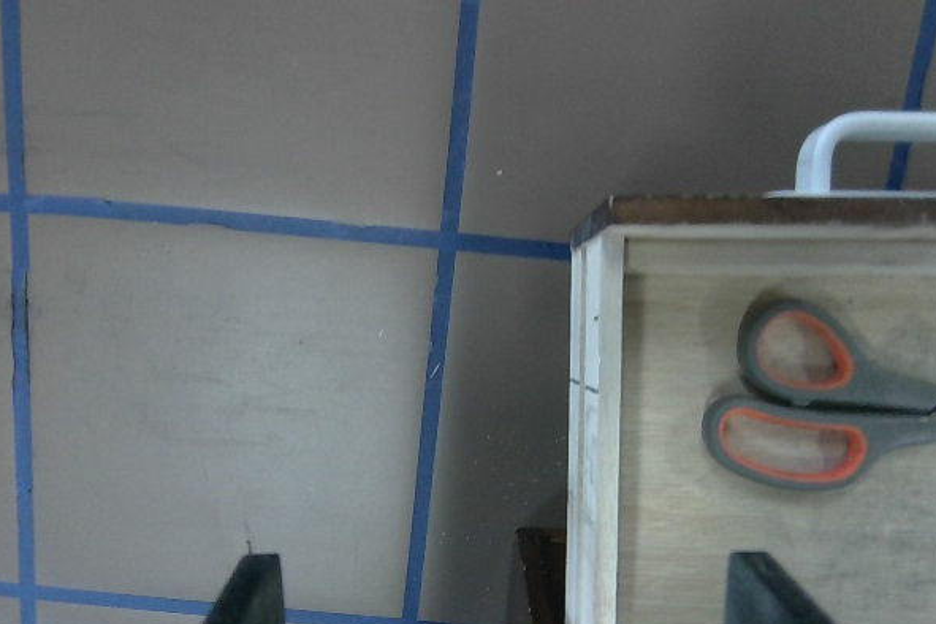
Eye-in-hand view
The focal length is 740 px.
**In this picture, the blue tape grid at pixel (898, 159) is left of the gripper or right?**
It's right for the blue tape grid at pixel (898, 159).

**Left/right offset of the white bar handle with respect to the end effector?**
Looks like 136 mm to the right.

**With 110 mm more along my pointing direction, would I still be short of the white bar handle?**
Yes.

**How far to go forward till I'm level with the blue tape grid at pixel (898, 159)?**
272 mm ahead.

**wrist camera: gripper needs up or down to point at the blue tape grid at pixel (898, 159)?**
Up, as the camera sees it.

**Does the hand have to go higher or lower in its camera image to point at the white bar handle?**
Up, in the camera frame.

